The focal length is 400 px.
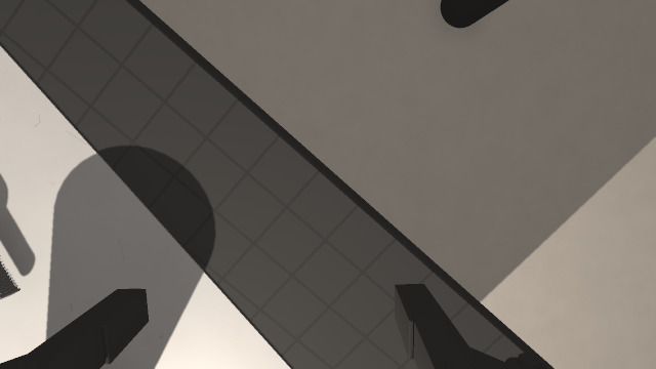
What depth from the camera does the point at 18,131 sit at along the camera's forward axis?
23.5cm

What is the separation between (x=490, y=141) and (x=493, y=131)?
0.92 inches

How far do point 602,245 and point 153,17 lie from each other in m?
1.047

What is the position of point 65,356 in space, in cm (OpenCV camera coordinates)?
(-6.5, 4.2, 9.7)

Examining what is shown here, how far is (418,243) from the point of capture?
0.938 meters

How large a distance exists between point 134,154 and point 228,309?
0.367 feet

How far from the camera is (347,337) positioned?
0.255 metres

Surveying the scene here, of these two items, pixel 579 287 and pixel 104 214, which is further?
pixel 579 287

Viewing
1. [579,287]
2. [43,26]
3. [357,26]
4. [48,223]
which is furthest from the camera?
[579,287]

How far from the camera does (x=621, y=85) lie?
33.84 inches

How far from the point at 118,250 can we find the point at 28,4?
5.89 inches

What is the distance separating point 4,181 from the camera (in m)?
0.241

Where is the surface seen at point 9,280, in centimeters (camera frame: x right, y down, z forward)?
(-19.4, 5.8, 24.1)

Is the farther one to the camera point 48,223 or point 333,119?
point 333,119

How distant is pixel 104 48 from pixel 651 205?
1111mm

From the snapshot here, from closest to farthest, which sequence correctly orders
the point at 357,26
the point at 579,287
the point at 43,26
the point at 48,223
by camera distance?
the point at 43,26 → the point at 48,223 → the point at 357,26 → the point at 579,287

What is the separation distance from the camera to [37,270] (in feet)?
0.824

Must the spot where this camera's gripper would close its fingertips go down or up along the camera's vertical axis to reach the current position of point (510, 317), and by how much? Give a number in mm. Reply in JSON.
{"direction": "down", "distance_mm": 283}

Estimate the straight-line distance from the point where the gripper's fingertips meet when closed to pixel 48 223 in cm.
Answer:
18.8

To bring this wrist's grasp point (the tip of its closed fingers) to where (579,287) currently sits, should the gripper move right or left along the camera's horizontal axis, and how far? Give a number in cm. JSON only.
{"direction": "right", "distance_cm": 62.3}

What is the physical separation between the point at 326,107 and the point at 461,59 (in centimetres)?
31.1

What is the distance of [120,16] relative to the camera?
22.3 centimetres

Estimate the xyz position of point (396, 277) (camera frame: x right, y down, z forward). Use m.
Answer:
(0.043, 0.058, 0.246)

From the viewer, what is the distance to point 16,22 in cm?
22.5

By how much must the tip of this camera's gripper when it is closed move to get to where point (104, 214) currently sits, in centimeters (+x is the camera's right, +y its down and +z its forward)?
(-11.8, -2.3, 10.6)

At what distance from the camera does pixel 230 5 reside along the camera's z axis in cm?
85.2

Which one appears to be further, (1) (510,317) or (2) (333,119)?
(1) (510,317)
